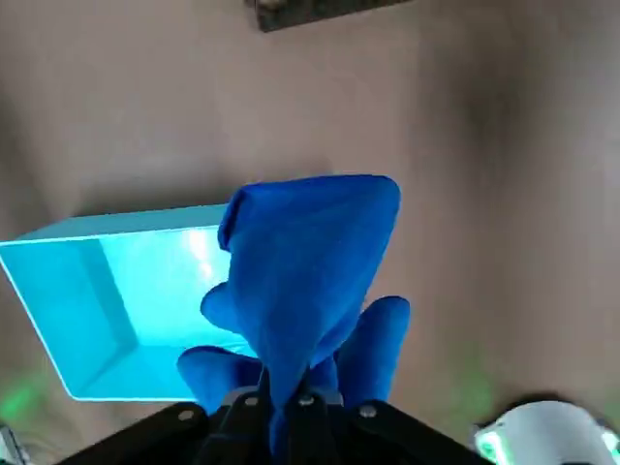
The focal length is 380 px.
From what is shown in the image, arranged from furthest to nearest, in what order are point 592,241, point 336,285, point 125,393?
point 125,393, point 592,241, point 336,285

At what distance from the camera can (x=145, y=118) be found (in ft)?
1.459

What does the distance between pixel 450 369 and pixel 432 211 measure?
24.8 cm

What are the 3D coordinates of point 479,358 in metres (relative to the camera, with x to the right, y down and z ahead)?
(0.238, 0.177, 0.528)

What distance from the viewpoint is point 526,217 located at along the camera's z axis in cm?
43.9

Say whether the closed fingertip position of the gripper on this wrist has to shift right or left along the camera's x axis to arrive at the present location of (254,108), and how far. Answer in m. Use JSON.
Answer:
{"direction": "left", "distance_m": 0.056}

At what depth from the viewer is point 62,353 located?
0.485m

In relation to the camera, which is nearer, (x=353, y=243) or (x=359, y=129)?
(x=353, y=243)

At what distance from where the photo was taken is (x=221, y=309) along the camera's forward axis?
0.269m

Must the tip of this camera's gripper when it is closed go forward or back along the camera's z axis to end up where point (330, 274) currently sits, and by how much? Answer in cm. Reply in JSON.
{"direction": "forward", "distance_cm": 4.6}

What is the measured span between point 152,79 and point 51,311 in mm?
317

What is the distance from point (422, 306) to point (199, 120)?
37.0 cm

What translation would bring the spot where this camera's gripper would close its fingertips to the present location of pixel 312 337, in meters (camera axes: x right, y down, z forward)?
(0.009, -0.004, 0.027)

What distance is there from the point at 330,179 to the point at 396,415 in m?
0.168

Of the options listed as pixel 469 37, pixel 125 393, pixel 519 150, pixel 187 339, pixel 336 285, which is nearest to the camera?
pixel 336 285

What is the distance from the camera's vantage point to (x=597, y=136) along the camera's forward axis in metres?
0.396

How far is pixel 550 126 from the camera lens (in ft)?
1.302

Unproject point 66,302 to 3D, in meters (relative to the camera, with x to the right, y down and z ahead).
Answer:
(-0.324, 0.091, 0.493)

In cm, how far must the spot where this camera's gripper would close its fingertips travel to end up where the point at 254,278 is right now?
6.9

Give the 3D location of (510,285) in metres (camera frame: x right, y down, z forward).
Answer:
(0.254, 0.065, 0.477)

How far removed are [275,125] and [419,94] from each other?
0.531 ft

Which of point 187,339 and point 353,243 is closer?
point 353,243

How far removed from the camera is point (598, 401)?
1.751 feet

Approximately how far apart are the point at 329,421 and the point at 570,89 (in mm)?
431

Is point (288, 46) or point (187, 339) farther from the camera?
point (187, 339)

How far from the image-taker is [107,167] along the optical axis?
1.559 feet

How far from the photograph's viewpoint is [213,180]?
0.466 meters
